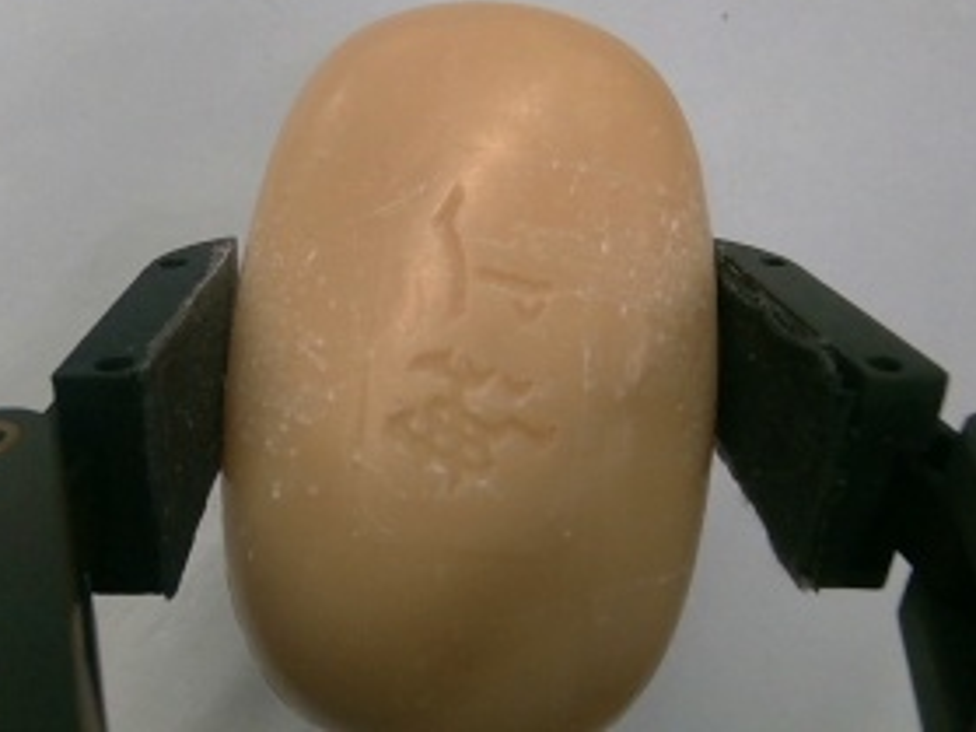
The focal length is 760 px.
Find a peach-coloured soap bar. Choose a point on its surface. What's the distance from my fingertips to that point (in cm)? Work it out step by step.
Where the fingertips would meet: pixel (450, 279), depth ~ 10.8 cm
Peach-coloured soap bar: pixel (470, 411), depth ~ 7.7 cm
Ahead = object depth - fingertip depth = 7.7 - 10.8 = -3.1 cm
Right of the fingertips ~ 0.1 cm
Down from the fingertips ~ 1.5 cm
Total distance = sqrt(ahead**2 + right**2 + down**2) = sqrt((-3.1)**2 + 0.1**2 + 1.5**2) = 3.4 cm
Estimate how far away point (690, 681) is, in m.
0.145
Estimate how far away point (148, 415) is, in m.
0.073
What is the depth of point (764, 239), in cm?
16.7
